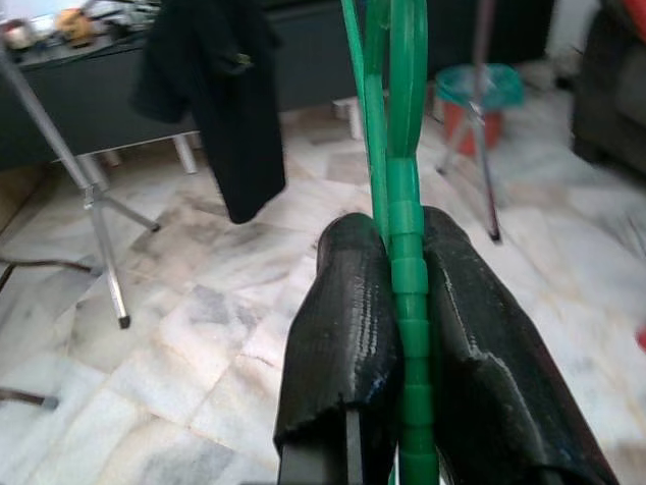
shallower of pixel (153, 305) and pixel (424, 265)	pixel (424, 265)
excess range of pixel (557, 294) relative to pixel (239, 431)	15 centimeters
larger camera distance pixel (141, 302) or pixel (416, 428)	pixel (141, 302)
